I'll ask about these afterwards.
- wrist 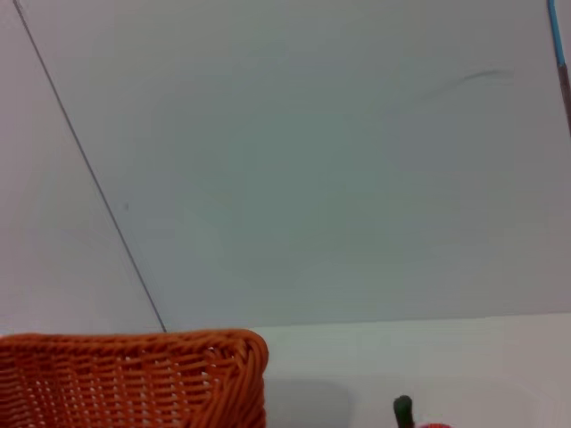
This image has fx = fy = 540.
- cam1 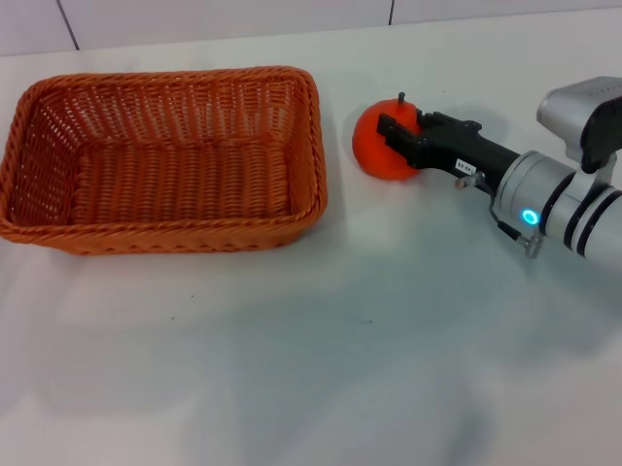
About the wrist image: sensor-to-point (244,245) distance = 587 mm
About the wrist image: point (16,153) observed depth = 632 mm
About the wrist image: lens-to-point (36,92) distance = 583 mm
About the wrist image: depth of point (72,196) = 636 mm
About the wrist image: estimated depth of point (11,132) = 619 mm
